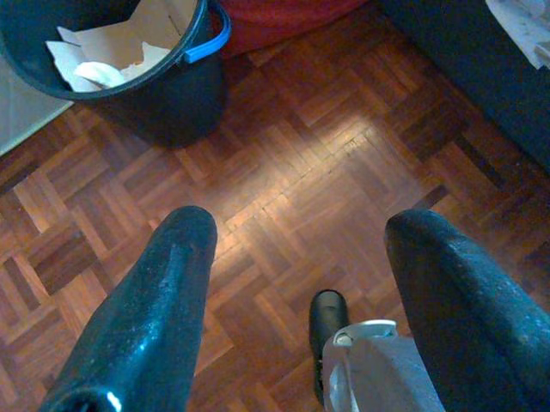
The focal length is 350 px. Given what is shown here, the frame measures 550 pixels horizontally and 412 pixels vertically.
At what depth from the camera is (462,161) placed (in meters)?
0.658

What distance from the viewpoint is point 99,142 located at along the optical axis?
735 mm

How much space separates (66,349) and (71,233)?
0.737ft

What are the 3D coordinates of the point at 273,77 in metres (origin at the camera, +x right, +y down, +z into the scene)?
(0.002, -0.267, 0.718)

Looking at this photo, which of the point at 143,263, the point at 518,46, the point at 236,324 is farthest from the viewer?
the point at 236,324

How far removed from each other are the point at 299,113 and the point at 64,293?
1.934 feet

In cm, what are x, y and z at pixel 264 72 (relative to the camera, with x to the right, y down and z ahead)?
(-1.8, -27.9, 72.2)

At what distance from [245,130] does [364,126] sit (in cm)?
24.0

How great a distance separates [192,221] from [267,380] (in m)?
0.611

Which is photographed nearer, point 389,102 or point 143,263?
point 143,263

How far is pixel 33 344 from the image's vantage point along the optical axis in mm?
669

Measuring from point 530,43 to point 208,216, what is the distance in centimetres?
57.8

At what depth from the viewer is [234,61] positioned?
732 mm

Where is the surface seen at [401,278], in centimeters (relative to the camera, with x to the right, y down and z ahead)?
(3.6, 2.0, 9.5)

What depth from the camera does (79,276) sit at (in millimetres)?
687

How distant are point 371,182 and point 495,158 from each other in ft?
0.797

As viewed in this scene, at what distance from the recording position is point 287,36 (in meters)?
0.708

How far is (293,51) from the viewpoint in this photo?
0.723 m

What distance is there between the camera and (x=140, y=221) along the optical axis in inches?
27.38

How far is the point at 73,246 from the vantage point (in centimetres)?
70.1

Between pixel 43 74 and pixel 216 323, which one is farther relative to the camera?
pixel 216 323

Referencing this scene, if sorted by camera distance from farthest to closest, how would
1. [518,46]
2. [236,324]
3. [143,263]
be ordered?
[236,324], [518,46], [143,263]

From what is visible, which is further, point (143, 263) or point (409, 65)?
point (409, 65)
